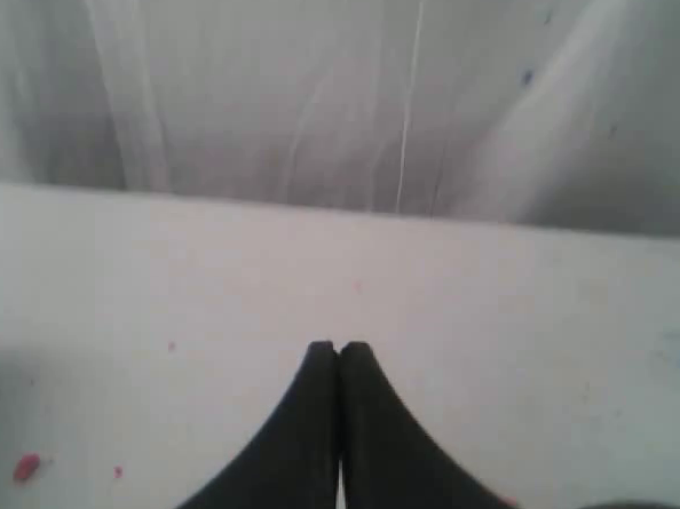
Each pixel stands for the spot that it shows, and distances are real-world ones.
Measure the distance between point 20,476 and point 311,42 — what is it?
51.3 cm

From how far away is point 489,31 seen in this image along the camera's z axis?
643mm

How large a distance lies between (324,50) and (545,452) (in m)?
0.48

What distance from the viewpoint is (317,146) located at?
737 millimetres

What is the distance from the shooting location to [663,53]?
0.66 meters

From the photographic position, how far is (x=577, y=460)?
0.45 meters

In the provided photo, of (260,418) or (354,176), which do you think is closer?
(260,418)

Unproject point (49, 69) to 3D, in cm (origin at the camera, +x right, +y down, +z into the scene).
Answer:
(-35.3, -22.6, 67.9)

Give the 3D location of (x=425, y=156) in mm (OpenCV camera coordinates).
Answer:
(113, -131, 744)

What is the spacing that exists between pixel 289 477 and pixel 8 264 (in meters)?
0.61

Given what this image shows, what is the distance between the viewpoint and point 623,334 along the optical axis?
22.55 inches

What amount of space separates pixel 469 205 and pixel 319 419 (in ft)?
2.41

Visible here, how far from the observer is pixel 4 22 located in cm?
64.5

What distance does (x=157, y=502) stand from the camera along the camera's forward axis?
39.3cm

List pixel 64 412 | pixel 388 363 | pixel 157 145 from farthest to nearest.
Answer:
pixel 157 145
pixel 388 363
pixel 64 412

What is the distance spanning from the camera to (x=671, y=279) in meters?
0.66

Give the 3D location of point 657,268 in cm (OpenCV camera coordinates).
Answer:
(37.1, 1.6, 67.2)

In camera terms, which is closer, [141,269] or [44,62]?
[141,269]

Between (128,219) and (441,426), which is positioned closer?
(441,426)

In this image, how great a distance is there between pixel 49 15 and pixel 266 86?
0.26 meters

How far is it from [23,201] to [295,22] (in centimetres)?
38.9

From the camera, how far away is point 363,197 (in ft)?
2.57

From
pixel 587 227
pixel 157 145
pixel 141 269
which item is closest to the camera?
pixel 141 269
